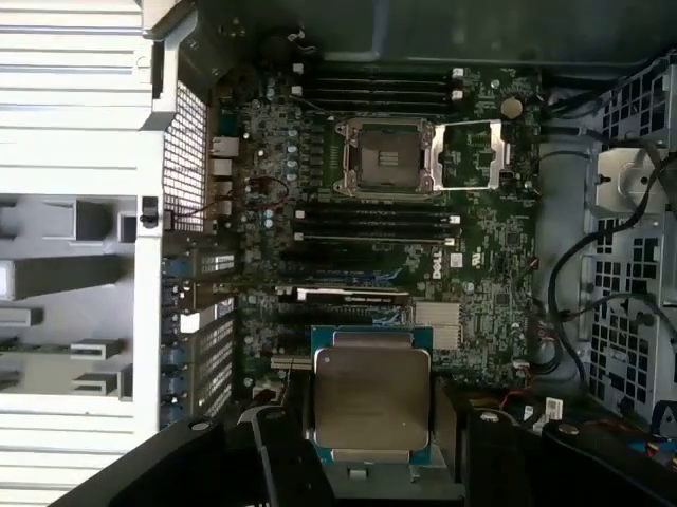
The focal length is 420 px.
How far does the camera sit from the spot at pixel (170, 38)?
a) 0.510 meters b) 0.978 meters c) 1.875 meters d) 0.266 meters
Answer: d
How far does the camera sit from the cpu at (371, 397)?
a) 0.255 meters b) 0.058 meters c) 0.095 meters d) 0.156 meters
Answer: d
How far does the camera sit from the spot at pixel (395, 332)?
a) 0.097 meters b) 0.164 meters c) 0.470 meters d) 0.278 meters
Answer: b
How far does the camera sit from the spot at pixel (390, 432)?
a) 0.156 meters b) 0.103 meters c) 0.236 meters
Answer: a
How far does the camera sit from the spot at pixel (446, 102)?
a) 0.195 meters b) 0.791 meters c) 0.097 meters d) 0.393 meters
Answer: d
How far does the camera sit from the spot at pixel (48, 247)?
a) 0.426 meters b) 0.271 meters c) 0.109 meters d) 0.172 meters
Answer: a
